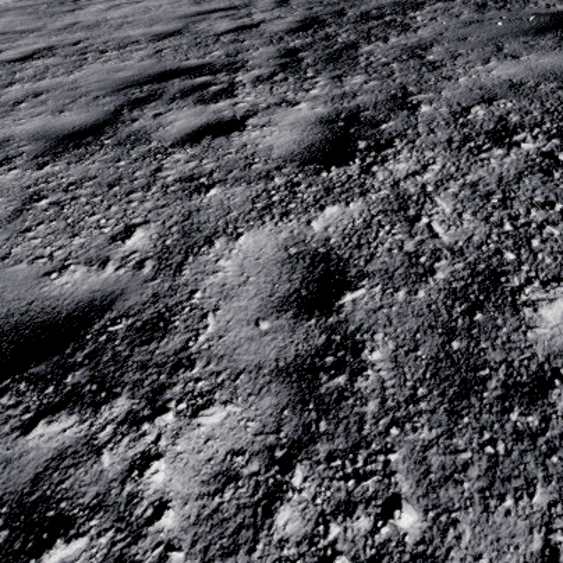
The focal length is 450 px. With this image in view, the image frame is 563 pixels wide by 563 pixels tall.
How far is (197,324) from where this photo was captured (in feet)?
5.94

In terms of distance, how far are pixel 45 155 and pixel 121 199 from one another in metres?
1.18

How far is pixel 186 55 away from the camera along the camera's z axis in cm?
553

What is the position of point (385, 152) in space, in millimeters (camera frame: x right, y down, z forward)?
(642, -818, 2867)

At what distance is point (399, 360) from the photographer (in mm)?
1633

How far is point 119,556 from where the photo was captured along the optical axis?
1.18 metres

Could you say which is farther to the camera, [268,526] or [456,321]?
[456,321]

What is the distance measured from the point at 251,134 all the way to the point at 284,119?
36 cm

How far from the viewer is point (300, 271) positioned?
6.66 feet

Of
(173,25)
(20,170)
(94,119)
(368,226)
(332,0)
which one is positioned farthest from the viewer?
(332,0)

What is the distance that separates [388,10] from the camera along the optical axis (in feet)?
20.6

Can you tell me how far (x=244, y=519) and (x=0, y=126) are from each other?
14.0 feet

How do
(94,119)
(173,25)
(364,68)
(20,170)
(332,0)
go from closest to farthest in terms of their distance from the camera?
(20,170), (94,119), (364,68), (173,25), (332,0)

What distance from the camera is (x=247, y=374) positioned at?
1611 mm

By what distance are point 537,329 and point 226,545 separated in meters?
1.28

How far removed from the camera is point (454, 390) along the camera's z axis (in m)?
1.53

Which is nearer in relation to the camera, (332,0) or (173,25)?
(173,25)

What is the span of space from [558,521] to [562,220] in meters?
1.41

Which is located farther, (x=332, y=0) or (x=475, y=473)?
(x=332, y=0)

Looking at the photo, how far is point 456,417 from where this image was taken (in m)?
1.46

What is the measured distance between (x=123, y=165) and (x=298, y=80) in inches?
82.2

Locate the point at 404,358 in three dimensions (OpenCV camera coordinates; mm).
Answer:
(428, 271, 1636)

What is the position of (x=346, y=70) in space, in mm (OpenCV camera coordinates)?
(612, -2058, 4355)
